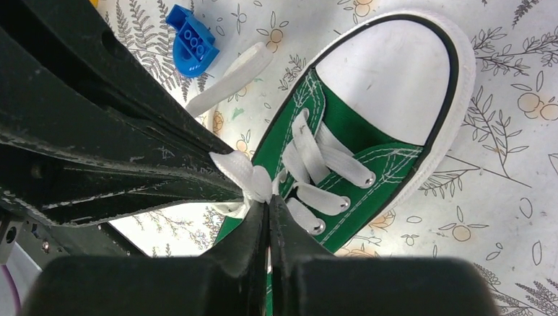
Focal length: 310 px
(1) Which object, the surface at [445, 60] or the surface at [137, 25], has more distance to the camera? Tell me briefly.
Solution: the surface at [137, 25]
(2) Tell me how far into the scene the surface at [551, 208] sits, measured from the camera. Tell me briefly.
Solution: Somewhere near 16.1 cm.
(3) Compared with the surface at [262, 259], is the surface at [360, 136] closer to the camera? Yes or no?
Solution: no
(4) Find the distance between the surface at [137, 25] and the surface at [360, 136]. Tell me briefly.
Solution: Best guess: 23.0 cm.
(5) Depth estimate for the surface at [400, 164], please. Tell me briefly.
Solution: Looks like 15.0 cm.
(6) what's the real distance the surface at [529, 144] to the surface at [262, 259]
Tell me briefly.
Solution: roughly 16.2 cm
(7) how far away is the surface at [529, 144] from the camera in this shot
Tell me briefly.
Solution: Close to 16.2 cm.
